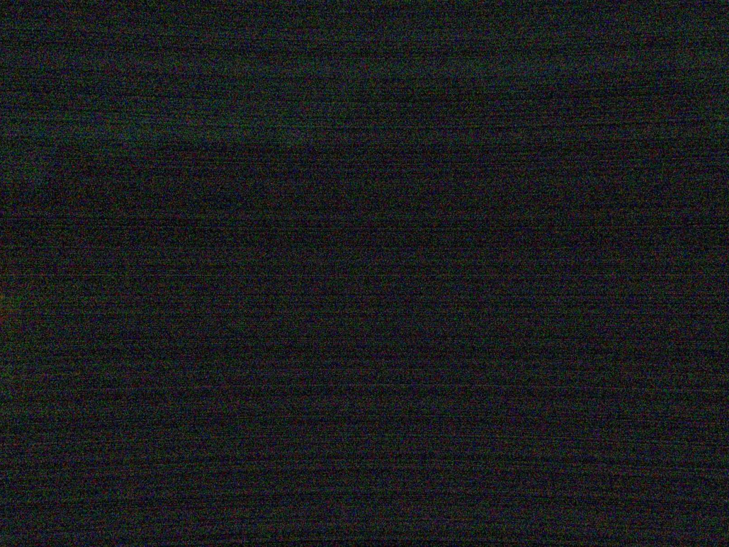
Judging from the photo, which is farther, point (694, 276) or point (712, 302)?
point (694, 276)

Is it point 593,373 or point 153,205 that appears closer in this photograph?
point 593,373

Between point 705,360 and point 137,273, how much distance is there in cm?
3281

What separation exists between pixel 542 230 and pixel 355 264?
846 cm

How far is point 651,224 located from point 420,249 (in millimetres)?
9659

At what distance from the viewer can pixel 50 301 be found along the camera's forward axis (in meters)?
28.8

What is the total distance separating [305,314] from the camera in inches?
670

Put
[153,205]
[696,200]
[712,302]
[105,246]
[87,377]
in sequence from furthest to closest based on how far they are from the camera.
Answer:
[153,205]
[105,246]
[696,200]
[712,302]
[87,377]

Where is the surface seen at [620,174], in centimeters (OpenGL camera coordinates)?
(1030, 382, -1779)

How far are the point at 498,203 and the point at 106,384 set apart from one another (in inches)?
700

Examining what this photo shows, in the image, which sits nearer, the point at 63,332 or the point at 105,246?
the point at 63,332

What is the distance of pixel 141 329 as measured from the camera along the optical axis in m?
15.6

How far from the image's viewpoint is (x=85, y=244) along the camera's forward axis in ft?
143

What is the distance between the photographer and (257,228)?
27.0 metres

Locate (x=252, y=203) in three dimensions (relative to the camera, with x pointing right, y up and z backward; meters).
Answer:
(-7.85, 4.71, -31.84)

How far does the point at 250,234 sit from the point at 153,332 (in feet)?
46.4

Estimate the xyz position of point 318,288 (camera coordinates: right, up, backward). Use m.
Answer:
(-2.23, -0.72, -22.03)

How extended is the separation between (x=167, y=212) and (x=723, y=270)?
36094 millimetres

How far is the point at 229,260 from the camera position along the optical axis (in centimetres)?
2758

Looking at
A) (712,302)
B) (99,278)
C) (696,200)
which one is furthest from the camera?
(99,278)

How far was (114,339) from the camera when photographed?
1293 cm

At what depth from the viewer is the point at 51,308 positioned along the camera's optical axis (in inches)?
1090

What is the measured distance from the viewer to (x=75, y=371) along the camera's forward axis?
319 inches
